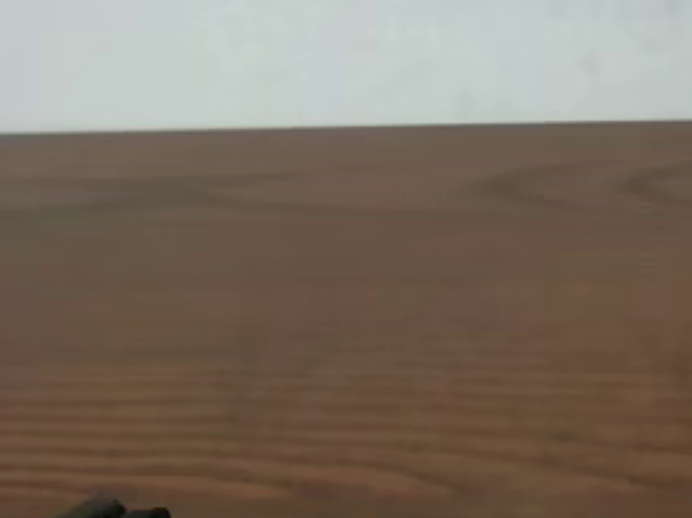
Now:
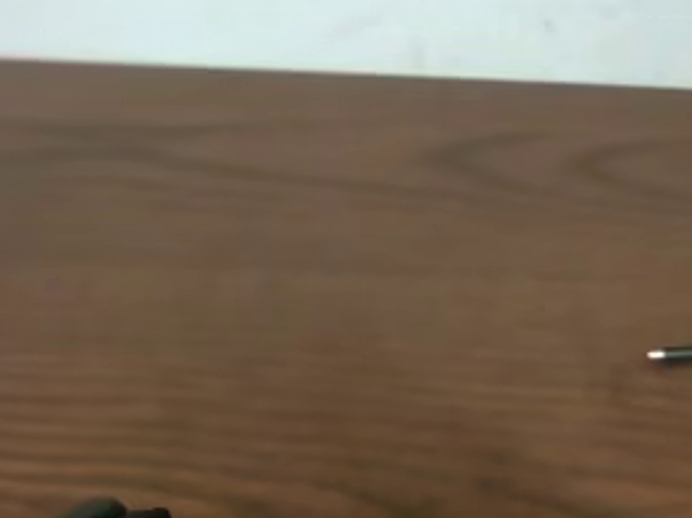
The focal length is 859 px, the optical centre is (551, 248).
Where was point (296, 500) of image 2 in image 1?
[354, 482]
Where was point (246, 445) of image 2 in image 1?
[303, 435]
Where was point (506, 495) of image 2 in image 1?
[571, 470]
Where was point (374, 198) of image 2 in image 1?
[427, 223]
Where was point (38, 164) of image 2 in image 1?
[106, 212]
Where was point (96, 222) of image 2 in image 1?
[159, 255]
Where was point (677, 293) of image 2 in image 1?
out of view
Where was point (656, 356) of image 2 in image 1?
out of view
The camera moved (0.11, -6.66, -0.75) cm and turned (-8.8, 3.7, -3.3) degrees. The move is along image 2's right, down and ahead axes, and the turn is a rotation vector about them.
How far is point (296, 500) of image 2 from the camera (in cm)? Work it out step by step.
Match in image 1: (354, 482)
Lens distortion: small
Corrected for the turn = (354, 482) rotated by (8.8, -3.7, 3.3) degrees = (292, 335)
Shift in y = 335 - 500 = -165 px
Pixels from centre = 335 - 248 = 87 px
Depth = (focal length · move down - pixels from centre · move ahead) / shift = (859 · (-6.66) - 87 · (-0.75)) / (-165) = (-5720.94 - (-65.25)) / (-165) = -5655.69 / (-165) = 34.3 cm
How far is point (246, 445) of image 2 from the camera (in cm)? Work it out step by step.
Match in image 1: (303, 435)
Lens distortion: small
Corrected for the turn = (303, 435) rotated by (8.8, -3.7, 3.3) degrees = (241, 287)
Shift in y = 287 - 445 = -158 px
Pixels from centre = 287 - 248 = 39 px
Depth = (focal length · move down - pixels from centre · move ahead) / shift = (859 · (-6.66) - 39 · (-0.75)) / (-158) = (-5720.94 - (-29.25)) / (-158) = -5691.69 / (-158) = 36.0 cm
